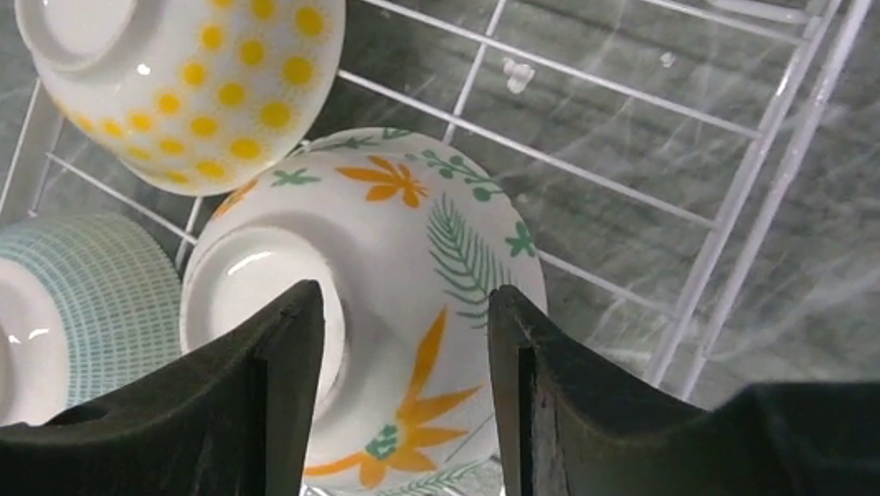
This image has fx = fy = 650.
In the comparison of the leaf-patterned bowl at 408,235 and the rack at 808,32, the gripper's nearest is the leaf-patterned bowl.
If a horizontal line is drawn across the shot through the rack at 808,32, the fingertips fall below it.
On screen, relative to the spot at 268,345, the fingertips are higher.
